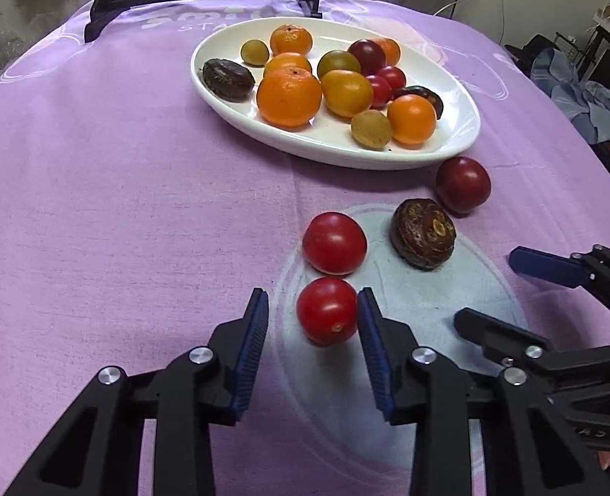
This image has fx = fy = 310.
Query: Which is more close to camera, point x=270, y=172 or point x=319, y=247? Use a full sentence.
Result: Measured from the camera, the closer of point x=270, y=172 and point x=319, y=247 is point x=319, y=247.
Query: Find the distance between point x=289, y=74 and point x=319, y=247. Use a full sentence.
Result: The direct distance between point x=289, y=74 and point x=319, y=247 works out to 121 mm.
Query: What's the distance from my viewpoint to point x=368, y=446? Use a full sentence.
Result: Point x=368, y=446 sits 117 mm from the camera.
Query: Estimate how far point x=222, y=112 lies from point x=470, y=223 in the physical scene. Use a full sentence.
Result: distance from point x=470, y=223 to point x=222, y=112 is roughly 182 mm
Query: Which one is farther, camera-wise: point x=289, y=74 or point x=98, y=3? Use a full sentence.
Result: Between point x=289, y=74 and point x=98, y=3, the object deeper in the scene is point x=98, y=3.
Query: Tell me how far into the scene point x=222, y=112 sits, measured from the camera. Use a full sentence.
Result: Relative to the camera, point x=222, y=112 sits at a depth of 169 mm.
